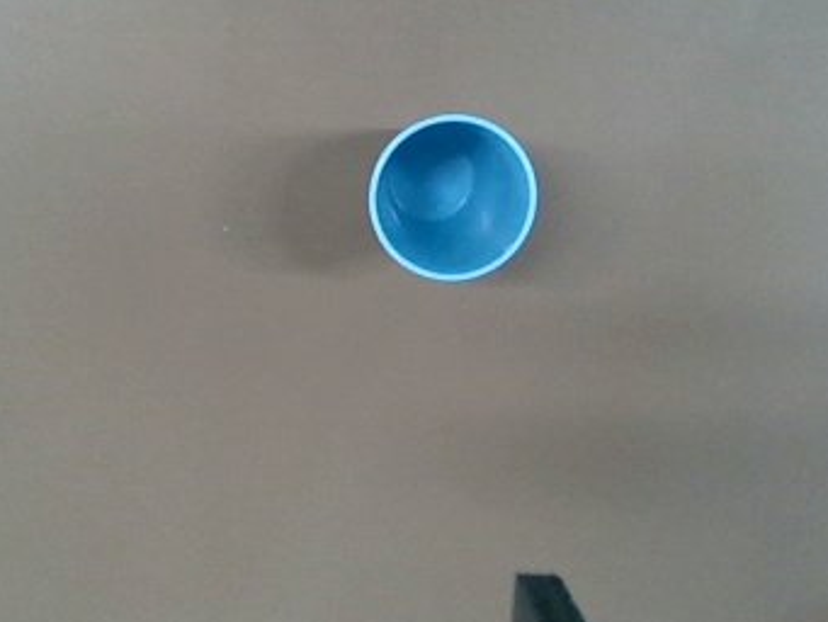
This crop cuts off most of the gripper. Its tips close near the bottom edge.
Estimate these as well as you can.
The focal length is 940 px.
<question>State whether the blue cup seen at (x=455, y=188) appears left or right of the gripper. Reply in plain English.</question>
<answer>To reach the blue cup seen at (x=455, y=188), the hand has to go right.</answer>
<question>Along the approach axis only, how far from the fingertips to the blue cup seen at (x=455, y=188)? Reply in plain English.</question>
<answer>Looking down the gripper's axis, the fingertips are behind the blue cup seen at (x=455, y=188) by 38.5 centimeters.</answer>
